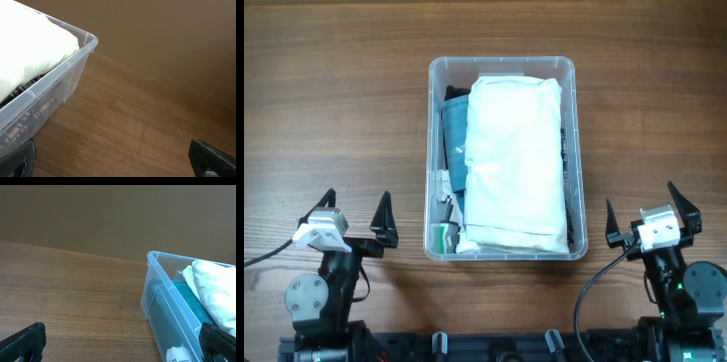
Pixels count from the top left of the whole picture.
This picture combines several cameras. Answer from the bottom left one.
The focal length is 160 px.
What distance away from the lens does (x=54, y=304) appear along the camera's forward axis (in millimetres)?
346

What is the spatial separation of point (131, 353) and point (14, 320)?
0.217 metres

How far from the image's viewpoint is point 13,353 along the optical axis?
0.231 ft

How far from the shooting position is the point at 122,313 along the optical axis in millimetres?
365

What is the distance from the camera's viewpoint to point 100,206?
52.4 cm

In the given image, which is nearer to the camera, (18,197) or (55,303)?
(55,303)

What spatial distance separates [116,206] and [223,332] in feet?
1.706

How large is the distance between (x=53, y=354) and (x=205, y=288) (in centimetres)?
27.3

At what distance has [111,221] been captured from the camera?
1.818ft

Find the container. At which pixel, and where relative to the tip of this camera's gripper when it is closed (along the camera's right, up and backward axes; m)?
(163,300), offset (0.080, -0.016, -0.191)

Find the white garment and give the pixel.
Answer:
(232, 293)

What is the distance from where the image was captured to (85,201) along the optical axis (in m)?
0.513

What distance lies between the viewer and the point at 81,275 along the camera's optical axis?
1.533ft

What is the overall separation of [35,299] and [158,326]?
264mm

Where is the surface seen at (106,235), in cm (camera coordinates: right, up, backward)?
(-4.1, 13.7, -57.8)

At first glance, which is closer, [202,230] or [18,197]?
[18,197]

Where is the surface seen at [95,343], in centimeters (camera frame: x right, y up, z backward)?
(-4.1, -12.5, -28.4)

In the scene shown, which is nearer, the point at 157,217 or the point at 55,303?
the point at 55,303

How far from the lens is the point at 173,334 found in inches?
9.62
